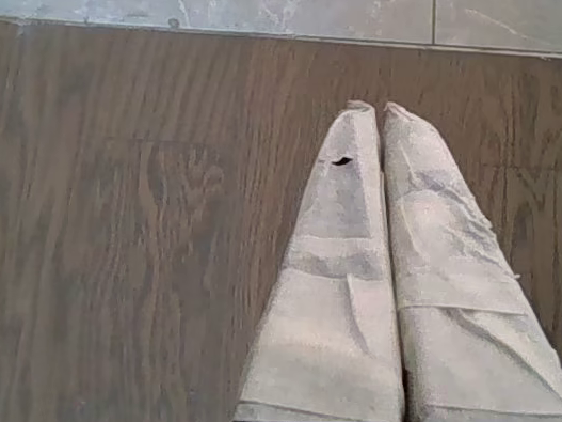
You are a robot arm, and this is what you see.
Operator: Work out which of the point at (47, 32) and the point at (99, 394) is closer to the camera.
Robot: point at (99, 394)
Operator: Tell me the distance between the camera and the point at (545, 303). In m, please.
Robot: 0.666
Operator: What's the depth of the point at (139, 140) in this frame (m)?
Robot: 0.732
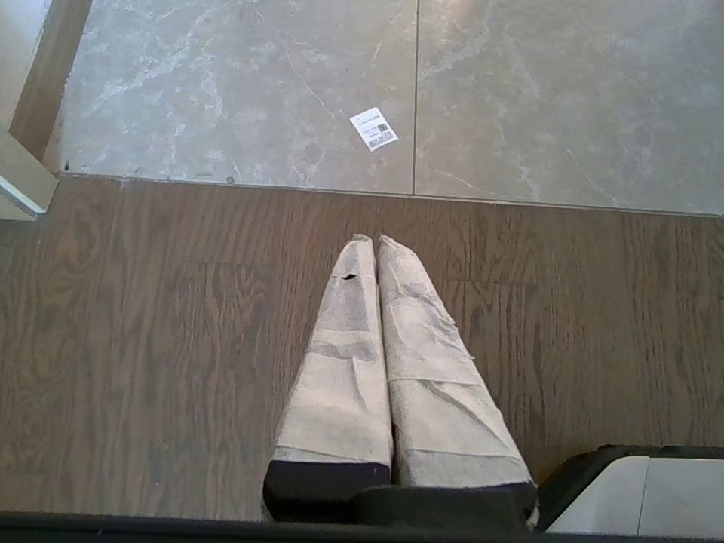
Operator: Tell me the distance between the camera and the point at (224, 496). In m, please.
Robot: 0.608
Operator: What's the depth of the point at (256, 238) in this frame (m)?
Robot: 0.734
